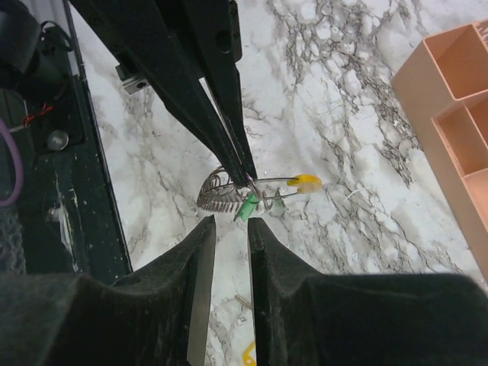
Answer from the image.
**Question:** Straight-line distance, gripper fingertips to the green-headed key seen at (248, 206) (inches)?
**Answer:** Close to 1.9 in.

